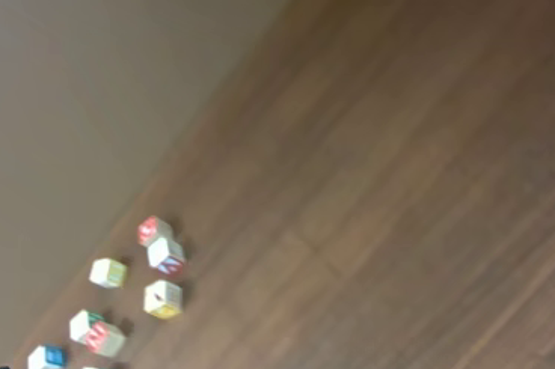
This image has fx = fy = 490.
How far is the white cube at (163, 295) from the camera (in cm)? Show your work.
Actual size ≈ 4.3 cm
Opposite edges: (163, 280), (163, 318)
Size in the image = 318 − 280 = 38 px
Depth = focal length × actual size / size in the image = 490 × 4.3 / 38 = 55.4 cm
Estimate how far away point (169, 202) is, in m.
0.67
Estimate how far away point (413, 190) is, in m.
0.43
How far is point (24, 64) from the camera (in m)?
0.58
